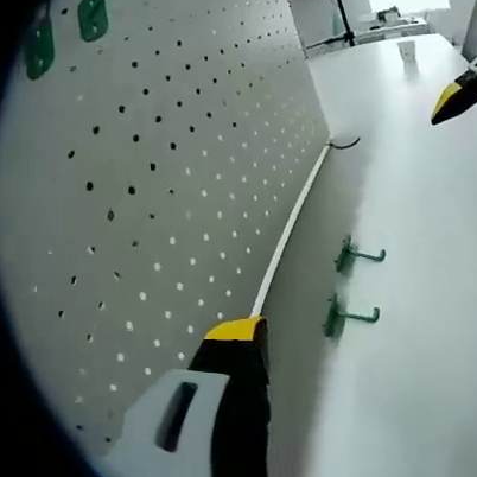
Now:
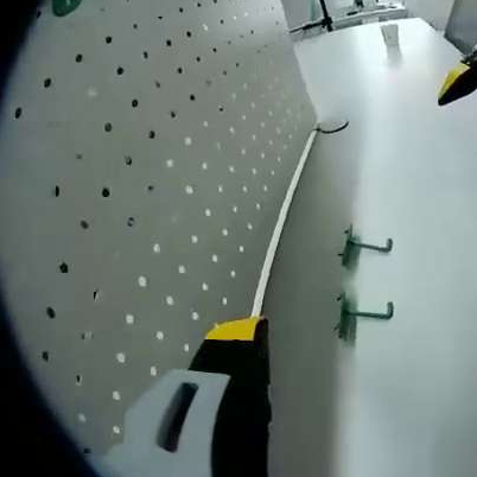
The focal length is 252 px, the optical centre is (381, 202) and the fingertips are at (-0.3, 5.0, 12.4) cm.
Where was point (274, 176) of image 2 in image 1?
[284, 187]
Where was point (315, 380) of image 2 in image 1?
[301, 374]
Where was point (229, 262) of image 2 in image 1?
[236, 262]
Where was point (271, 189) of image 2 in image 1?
[280, 199]
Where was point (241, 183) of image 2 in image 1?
[252, 192]
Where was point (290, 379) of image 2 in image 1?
[282, 377]
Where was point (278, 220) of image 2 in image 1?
[285, 227]
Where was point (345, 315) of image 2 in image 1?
[334, 316]
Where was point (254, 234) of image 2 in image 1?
[262, 238]
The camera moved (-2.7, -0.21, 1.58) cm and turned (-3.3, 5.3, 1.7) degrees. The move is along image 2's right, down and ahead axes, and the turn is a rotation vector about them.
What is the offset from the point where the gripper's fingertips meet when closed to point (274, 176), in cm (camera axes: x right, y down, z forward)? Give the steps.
Match in image 1: (284, 187)
Lens distortion: too large to triangulate
Estimated depth ≈ 27.6 cm
Right of the camera ≈ -12.6 cm
Down from the camera ≈ -3.0 cm
From the fingertips = (right, down, depth) − fingertips = (-12.6, -3.0, 27.6) − (-0.3, 5.0, 12.4) = (-12.3, -8.0, 15.2) cm
Between the fingers? no
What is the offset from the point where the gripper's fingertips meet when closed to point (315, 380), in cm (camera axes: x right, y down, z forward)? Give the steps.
Match in image 1: (301, 374)
Lens distortion: large, but it mostly cancels out here
Corrected for the turn = (301, 374) rotated by (3.3, -5.3, -1.7) degrees = (283, 361)
Parallax in x = 283 − 315 = -32 px
Pixels from centre = 283 − 381 = -98 px
Depth = (focal length × move right − pixels from centre × move ahead) / parallax = (252 × (-2.7) − (-98) × 1.58) / (-32) = (-680.4 − (-154.84)) / (-32) = -525.56 / (-32) = 16.4 cm
Right of the camera ≈ -5.5 cm
Down from the camera ≈ 14.7 cm
From the fingertips = (right, down, depth) − fingertips = (-5.5, 14.7, 16.4) − (-0.3, 5.0, 12.4) = (-5.2, 9.7, 4.0) cm
Between the fingers? no
